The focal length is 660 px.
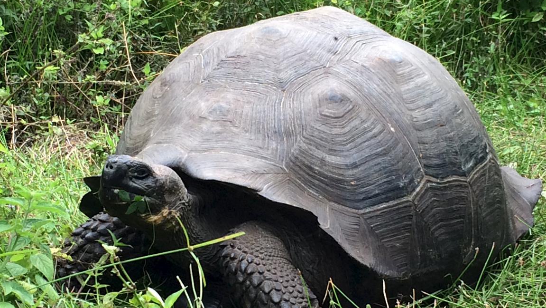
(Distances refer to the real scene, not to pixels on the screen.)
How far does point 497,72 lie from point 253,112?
3.37m

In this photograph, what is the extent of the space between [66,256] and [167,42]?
286 cm

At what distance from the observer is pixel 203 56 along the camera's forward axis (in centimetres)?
294

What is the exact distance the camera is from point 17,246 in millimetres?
2325

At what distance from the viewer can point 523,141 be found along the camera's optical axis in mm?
4372

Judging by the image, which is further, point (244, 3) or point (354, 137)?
point (244, 3)

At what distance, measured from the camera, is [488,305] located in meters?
2.66

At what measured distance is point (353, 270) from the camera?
2.61 m

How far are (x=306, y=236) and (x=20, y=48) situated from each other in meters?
3.05

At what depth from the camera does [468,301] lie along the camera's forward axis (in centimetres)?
277

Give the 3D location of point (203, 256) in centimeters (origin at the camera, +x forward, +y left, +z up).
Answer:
(252, 27, -39)

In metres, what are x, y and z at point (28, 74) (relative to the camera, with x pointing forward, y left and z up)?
(4.64, 1.72, 0.56)

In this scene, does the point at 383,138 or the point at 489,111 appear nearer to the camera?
the point at 383,138

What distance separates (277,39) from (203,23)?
2.42 m

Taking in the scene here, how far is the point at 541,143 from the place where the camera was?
14.2 feet

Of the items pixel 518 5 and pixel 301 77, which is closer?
pixel 301 77

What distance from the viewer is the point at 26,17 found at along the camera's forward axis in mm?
4703

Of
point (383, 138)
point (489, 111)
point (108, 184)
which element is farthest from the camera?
point (489, 111)

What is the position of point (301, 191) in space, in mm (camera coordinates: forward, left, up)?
(2436, -105, -139)

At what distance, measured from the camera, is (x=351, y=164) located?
2.54m

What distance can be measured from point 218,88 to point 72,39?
2.59 metres

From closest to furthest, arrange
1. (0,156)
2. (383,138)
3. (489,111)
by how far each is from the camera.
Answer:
(383,138), (0,156), (489,111)

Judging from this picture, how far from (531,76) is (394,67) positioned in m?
3.02
